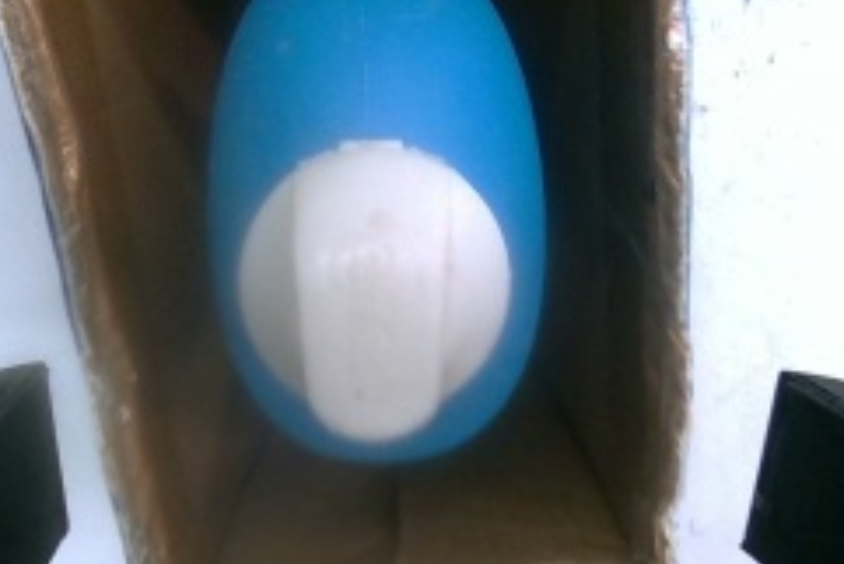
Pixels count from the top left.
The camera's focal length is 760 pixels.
Input: Against the box located at <281, 537> as a reference, what is the depth of the white cap located at <372, 278> relative to the camera? Answer farther or closer.
Output: Closer.
Input: Does the width of the white cap located at <372, 278> fall short of 0.01 m?
Output: No.
Input: camera frame: the location of the box located at <281, 537> relative to the blue bottle located at <376, 201>, as left/right, up/down, forward/back distances? I need it in m.
Output: Left by 0.016 m, down by 0.056 m, forward by 0.084 m.
Input: Compared to the white cap located at <372, 278>, which way vertically is the box located at <281, 537> in the image, down or up?
Output: Down.
